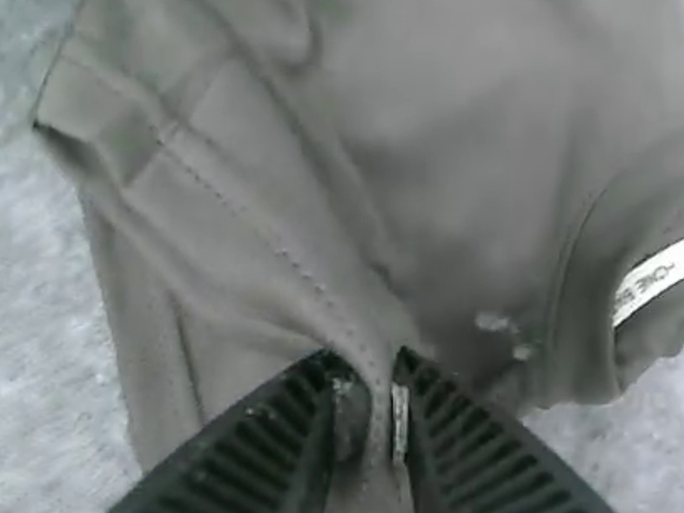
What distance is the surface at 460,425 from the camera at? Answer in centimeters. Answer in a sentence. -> From the lens, the surface at 460,425 is about 11.1 centimeters away.
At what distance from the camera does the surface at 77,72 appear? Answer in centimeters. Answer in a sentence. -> Relative to the camera, the surface at 77,72 sits at a depth of 17.3 centimeters.
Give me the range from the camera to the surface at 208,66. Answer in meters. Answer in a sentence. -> From the lens, the surface at 208,66 is about 0.170 meters away.
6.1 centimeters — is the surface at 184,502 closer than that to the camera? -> No
